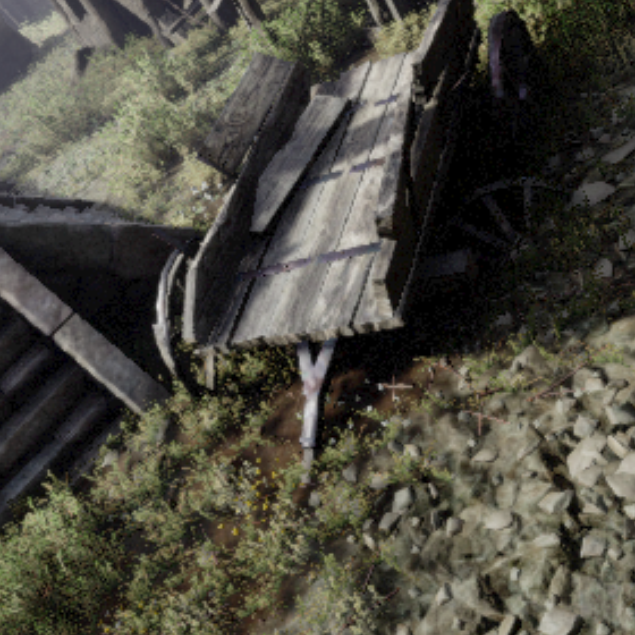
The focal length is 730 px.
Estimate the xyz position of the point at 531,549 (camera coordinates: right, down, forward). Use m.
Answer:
(0.97, 1.06, 3.21)

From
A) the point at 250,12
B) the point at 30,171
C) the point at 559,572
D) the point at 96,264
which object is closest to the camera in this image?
the point at 559,572

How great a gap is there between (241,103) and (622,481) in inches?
165

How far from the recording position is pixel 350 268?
14.8 ft

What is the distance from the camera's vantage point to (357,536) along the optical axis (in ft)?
12.3

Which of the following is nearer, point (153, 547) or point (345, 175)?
point (153, 547)

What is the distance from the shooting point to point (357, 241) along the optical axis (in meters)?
4.69

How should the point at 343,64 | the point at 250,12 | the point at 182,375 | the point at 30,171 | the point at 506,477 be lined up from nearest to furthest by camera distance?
the point at 506,477 < the point at 182,375 < the point at 343,64 < the point at 250,12 < the point at 30,171

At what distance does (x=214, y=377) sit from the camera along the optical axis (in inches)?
212

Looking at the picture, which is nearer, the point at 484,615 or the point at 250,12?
the point at 484,615

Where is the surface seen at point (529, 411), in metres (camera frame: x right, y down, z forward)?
(1.11, 0.51, 3.78)

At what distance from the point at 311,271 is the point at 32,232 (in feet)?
10.2

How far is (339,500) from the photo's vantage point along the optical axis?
158 inches

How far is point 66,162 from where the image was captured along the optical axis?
42.3ft

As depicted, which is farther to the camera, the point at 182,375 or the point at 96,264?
the point at 96,264

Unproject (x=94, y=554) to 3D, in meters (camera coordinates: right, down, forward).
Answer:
(-1.49, 1.59, 4.67)

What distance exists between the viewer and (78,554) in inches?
195

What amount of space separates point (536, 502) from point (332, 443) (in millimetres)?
1389

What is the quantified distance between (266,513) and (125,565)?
1039mm

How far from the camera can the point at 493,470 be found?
3.63m

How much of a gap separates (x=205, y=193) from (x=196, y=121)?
258 cm

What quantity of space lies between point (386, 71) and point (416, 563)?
163 inches

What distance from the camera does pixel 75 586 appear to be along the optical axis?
449 centimetres
